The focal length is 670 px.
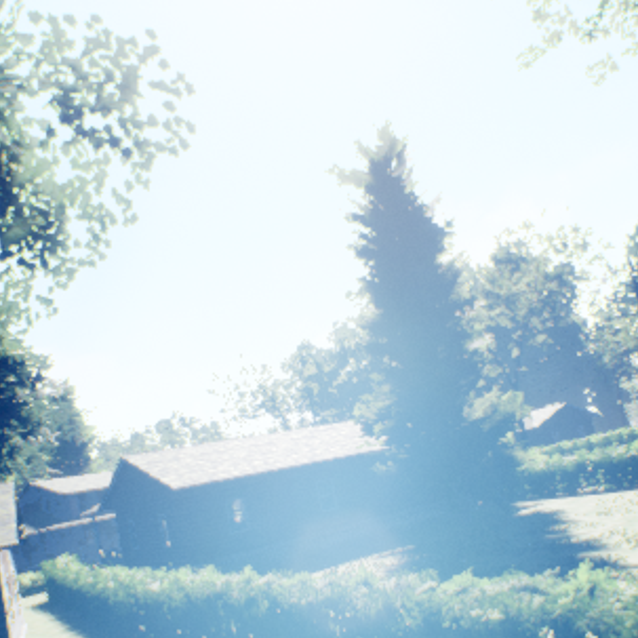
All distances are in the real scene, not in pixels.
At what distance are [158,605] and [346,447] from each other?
17.9 meters

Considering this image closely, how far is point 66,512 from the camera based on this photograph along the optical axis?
72378mm

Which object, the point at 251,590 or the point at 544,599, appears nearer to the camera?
the point at 544,599

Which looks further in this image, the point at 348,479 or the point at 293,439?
the point at 293,439

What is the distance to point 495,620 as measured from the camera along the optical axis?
294 inches

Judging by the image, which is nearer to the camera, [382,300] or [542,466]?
[382,300]

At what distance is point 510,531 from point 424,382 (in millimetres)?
8491

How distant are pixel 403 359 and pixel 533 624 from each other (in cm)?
2667

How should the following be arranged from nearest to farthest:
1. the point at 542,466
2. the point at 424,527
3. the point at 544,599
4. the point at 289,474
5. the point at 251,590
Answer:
the point at 544,599
the point at 251,590
the point at 289,474
the point at 424,527
the point at 542,466

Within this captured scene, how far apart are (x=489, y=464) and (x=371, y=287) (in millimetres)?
10587

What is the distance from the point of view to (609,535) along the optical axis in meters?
20.2

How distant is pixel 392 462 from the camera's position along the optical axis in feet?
113

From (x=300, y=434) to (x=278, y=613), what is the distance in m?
25.8

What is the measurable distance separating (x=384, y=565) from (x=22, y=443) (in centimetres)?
2585

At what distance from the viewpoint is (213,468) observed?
30636mm

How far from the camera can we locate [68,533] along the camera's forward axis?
71.7m

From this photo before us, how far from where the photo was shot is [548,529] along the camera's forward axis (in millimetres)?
24296

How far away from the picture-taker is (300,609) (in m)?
11.1

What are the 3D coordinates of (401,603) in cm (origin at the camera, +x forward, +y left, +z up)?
(939, -122, -423)

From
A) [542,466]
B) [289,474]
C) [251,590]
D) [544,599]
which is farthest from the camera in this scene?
[542,466]

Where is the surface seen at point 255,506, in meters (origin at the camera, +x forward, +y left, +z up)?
(30.67, 2.93, -8.95)

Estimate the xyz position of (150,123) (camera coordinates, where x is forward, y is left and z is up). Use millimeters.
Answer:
(18207, 4262, 4793)

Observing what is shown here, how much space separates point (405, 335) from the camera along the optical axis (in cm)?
3431
